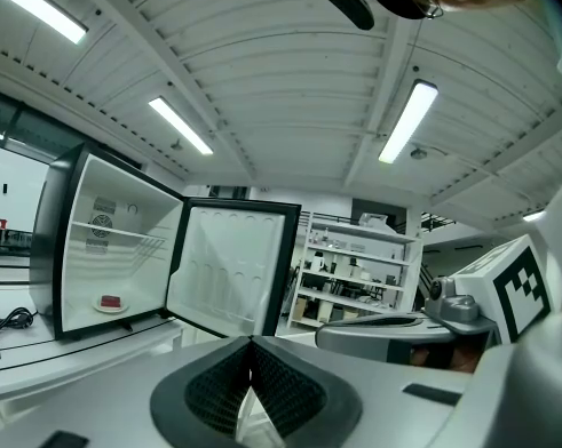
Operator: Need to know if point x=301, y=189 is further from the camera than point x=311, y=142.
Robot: yes
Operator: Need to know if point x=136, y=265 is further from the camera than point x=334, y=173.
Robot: no
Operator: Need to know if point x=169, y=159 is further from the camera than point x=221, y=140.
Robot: yes
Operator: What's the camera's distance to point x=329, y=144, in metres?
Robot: In this image, the depth of point x=329, y=144 is roughly 2.59 m.
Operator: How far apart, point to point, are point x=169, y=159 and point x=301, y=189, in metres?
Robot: The direct distance between point x=169, y=159 and point x=301, y=189 works out to 3.07 m.
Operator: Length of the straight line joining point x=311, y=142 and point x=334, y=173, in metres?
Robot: The straight-line distance between point x=311, y=142 and point x=334, y=173 is 0.96 m.
